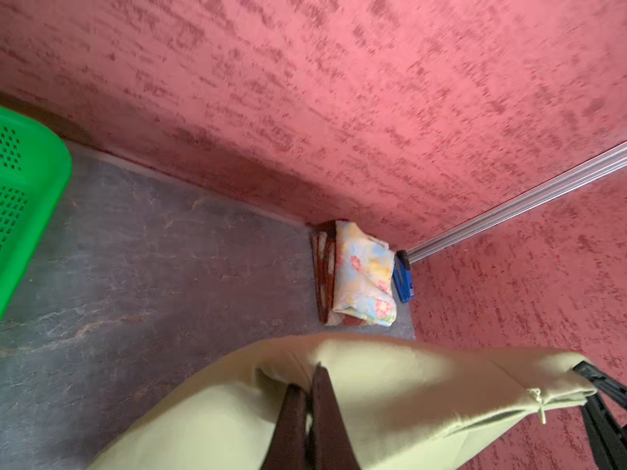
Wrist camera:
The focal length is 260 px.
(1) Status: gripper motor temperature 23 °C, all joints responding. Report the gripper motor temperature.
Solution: 23 °C
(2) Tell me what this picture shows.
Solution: A gripper is by a pale yellow-green cloth on a dark grey surface, with a folded floral cloth, a small blue object and part of a green perforated container near textured pink walls.
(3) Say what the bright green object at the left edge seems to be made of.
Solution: Plastic
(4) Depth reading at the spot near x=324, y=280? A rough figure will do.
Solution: 65cm.
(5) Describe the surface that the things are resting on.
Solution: A dark grey, marble-like surface
